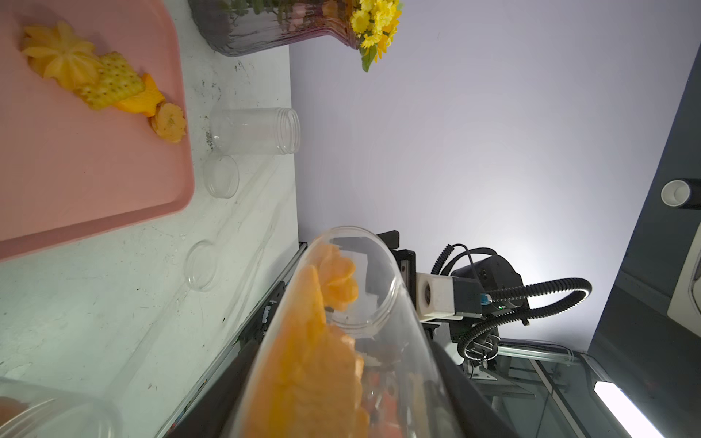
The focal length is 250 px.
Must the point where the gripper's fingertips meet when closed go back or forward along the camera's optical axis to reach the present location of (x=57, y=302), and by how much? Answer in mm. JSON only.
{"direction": "forward", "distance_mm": 108}

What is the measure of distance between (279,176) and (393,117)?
35.4cm

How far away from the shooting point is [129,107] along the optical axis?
0.233 m

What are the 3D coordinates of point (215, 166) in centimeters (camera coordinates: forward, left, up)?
(38.3, 20.1, 7.2)

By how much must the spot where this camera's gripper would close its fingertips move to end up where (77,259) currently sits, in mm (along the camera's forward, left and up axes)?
(120, 234, 15)

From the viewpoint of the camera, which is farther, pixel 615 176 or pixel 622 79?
pixel 615 176

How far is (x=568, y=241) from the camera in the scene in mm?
706

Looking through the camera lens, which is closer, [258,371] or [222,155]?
[258,371]

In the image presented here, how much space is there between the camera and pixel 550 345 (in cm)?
80.2

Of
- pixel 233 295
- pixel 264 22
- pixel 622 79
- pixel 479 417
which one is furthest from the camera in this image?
pixel 622 79

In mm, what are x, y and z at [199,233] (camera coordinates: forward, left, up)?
(359, 212, -23)

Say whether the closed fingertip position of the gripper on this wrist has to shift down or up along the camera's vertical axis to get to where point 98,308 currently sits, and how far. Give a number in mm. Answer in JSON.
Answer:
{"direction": "down", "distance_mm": 32}

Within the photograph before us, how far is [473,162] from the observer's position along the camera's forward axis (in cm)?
69.4

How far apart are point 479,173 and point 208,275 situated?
703 millimetres

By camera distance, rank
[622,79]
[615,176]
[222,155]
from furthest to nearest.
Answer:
[615,176] > [622,79] > [222,155]

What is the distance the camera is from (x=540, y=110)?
2.075 ft

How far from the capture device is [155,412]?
301 mm

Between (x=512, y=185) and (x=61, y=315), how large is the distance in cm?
87.6

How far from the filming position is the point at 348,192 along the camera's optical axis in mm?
784

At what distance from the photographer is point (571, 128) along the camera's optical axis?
631 mm

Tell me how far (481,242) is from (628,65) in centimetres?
50.7

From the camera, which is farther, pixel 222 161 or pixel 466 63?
pixel 466 63

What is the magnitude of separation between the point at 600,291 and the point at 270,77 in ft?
3.493

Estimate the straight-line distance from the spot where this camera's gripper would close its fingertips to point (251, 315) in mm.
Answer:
493

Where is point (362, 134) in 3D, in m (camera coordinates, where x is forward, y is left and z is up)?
(0.727, -0.052, 0.225)

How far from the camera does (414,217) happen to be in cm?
76.9

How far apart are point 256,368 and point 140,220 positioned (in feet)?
0.868
